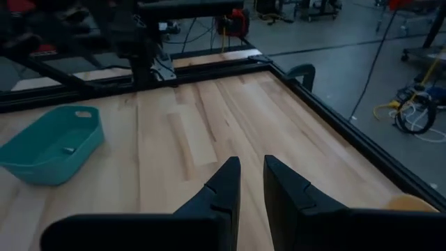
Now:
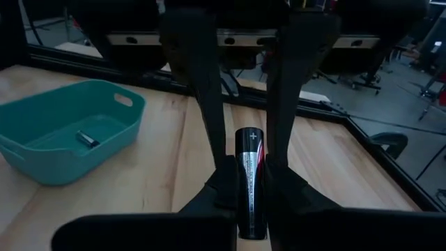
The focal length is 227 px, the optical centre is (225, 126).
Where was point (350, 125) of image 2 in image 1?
[273, 69]
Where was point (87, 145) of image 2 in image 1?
[70, 153]
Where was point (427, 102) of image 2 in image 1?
[380, 11]
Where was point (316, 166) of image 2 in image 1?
[242, 112]
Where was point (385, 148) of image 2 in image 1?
[300, 80]
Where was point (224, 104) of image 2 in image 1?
[168, 88]
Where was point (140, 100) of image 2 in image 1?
[94, 110]
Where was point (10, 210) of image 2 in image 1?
[39, 204]
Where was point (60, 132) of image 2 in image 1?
[48, 152]
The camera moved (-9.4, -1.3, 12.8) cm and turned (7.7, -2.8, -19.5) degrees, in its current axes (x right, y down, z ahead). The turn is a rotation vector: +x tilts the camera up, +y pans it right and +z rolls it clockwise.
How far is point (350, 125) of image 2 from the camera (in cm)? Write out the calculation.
In image 1: (273, 69)
Lens distortion: small
Corrected for the turn = (273, 69) rotated by (-7.7, 2.8, 19.5) degrees = (295, 120)
Disparity in x = 295 - 350 = -55 px
Pixels from centre = 295 - 225 = 70 px
Depth = (focal length * move right - pixels from centre * move ahead) / disparity = (227 * (-9.4) - 70 * 12.8) / (-55) = (-2133.8 - 896) / (-55) = -3029.8 / (-55) = 55.1 cm
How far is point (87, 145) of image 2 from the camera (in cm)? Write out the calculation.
In image 1: (70, 153)
Lens distortion: small
Corrected for the turn = (70, 153) rotated by (-7.7, 2.8, 19.5) degrees = (79, 132)
Disparity in y = 132 - 145 = -13 px
Pixels from centre = 132 - 126 = 6 px
Depth = (focal length * move down - pixels from centre * move ahead) / disparity = (227 * (-1.3) - 6 * 12.8) / (-13) = (-295.1 - 76.8) / (-13) = -371.9 / (-13) = 28.6 cm
